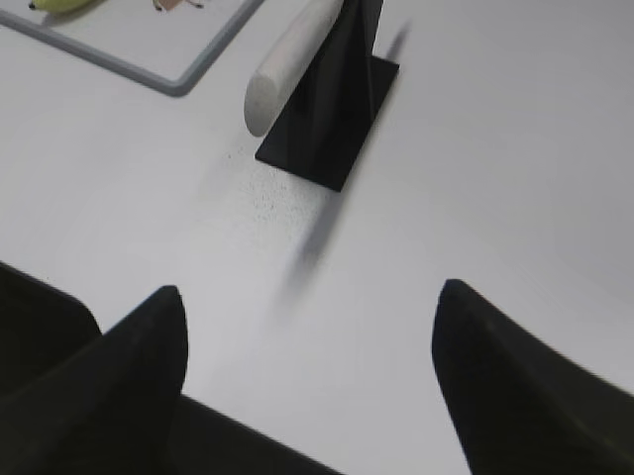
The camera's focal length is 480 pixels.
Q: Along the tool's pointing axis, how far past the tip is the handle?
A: 16.6 cm.
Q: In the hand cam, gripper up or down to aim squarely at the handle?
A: The answer is up.
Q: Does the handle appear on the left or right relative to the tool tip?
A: From what I can see, left.
